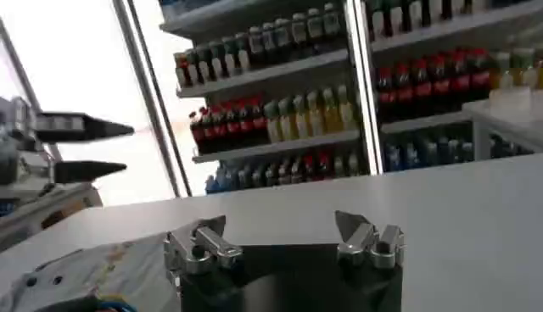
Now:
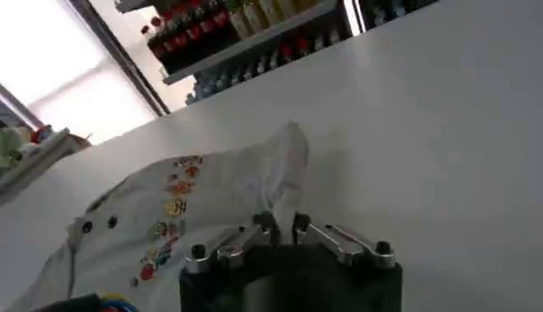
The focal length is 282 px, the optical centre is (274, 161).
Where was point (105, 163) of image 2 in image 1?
[133, 224]
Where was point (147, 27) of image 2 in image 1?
[194, 113]
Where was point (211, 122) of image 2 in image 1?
[241, 214]
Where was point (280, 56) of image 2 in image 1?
[302, 164]
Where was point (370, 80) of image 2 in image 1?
[384, 216]
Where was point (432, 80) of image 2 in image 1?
[435, 231]
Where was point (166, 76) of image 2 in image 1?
[196, 156]
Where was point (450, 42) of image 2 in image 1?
[451, 202]
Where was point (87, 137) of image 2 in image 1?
[99, 188]
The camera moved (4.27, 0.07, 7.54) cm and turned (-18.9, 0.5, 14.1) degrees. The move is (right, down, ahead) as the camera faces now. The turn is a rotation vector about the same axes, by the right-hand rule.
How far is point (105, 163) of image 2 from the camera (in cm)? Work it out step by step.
In image 1: (133, 224)
Lens distortion: small
Corrected for the turn = (133, 224) rotated by (18.9, -0.5, -14.1) degrees = (143, 162)
Shift in x = 143 - 105 = 38 px
Pixels from centre = 143 - 274 = -131 px
Depth = (focal length * move right - pixels from centre * move ahead) / shift = (282 * 4.27 - (-131) * 7.54) / 38 = (1204.14 - (-987.74)) / 38 = 2191.88 / 38 = 57.7 cm
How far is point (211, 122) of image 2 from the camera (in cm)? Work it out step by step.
In image 1: (241, 214)
Lens distortion: small
Corrected for the turn = (241, 214) rotated by (18.9, -0.5, -14.1) degrees = (241, 128)
Shift in x = 241 - 211 = 30 px
Pixels from centre = 241 - 274 = -33 px
Depth = (focal length * move right - pixels from centre * move ahead) / shift = (282 * 4.27 - (-33) * 7.54) / 30 = (1204.14 - (-248.82)) / 30 = 1452.96 / 30 = 48.4 cm
